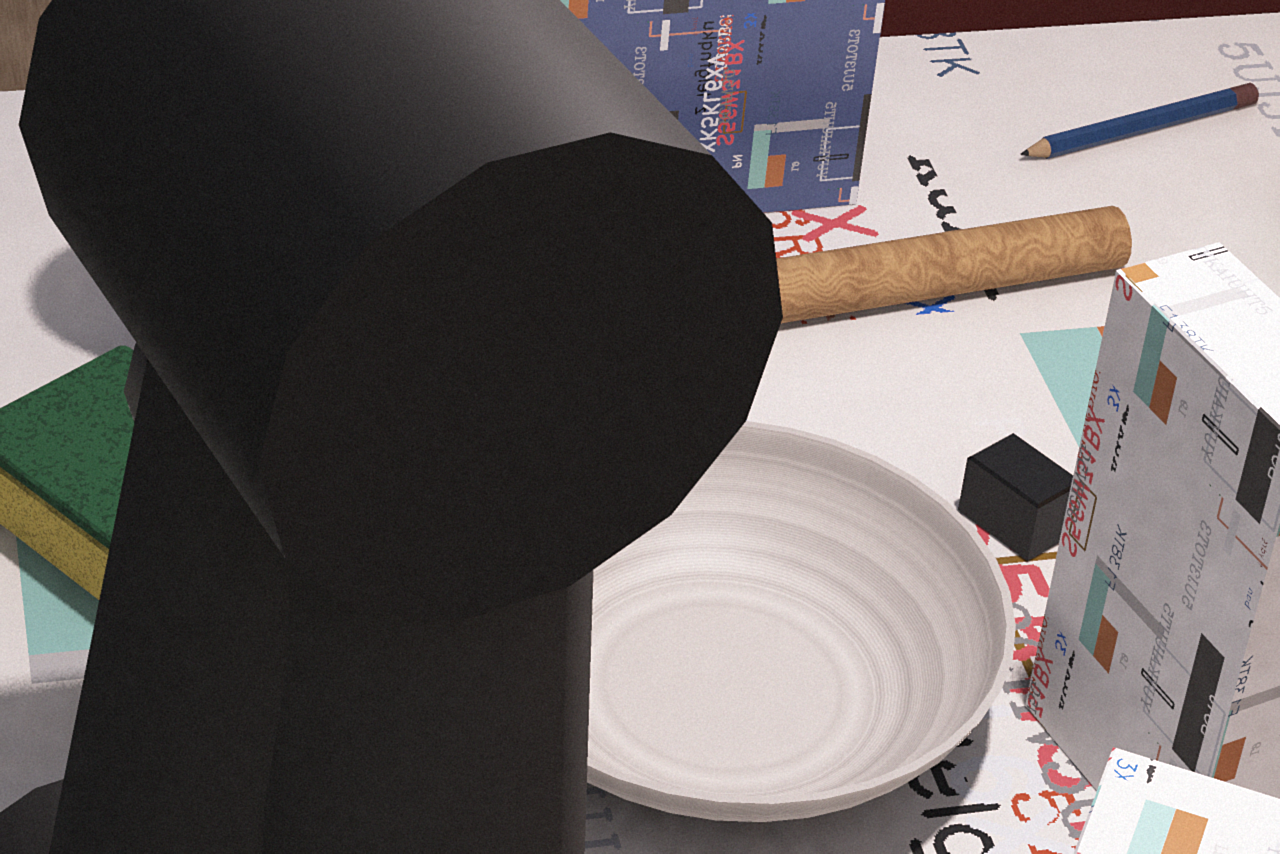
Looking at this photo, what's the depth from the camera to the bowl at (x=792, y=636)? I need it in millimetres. Approximately 1040 mm
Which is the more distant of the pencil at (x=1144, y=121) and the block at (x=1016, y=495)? The pencil
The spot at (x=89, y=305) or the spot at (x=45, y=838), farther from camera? The spot at (x=89, y=305)
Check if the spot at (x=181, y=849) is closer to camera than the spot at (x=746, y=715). Yes
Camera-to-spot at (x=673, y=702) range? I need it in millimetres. Approximately 1011 mm
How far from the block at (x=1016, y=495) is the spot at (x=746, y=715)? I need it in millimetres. Approximately 137 mm
